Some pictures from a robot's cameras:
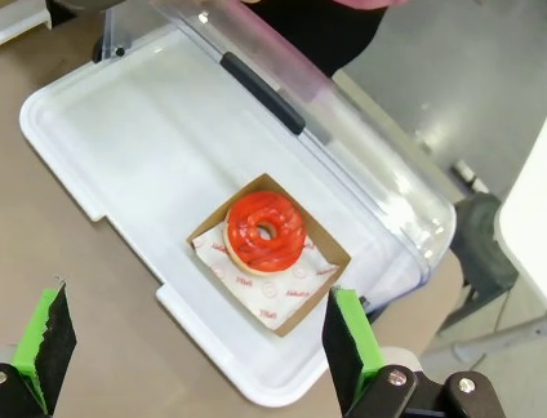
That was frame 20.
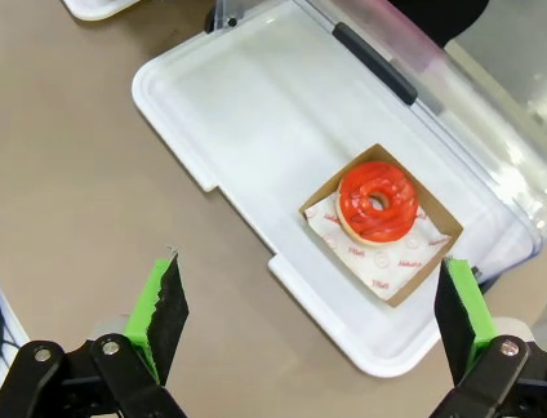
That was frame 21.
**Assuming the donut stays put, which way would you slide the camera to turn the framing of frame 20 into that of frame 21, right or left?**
Left

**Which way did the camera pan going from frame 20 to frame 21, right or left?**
Left

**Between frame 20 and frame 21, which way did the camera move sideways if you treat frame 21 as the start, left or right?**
Right

